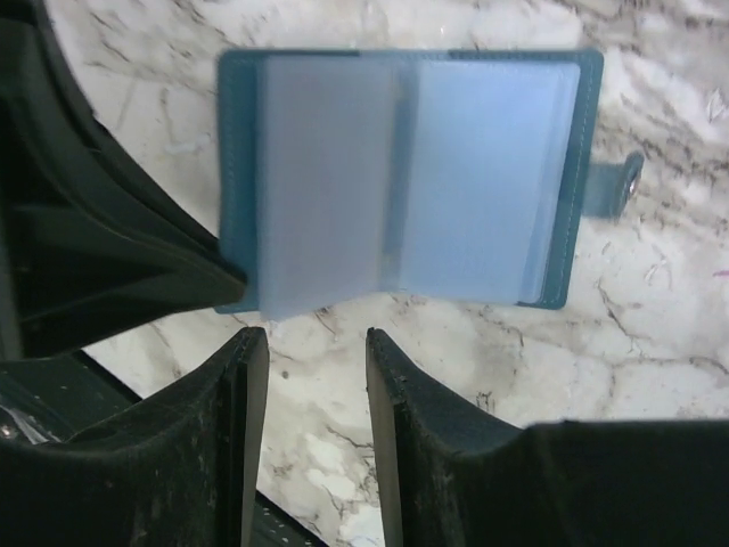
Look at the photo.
| the spot at 178,79 z-depth | 230 mm |
| camera-to-spot at 453,29 distance | 205 mm |
| the spot at 601,40 depth value | 196 mm |
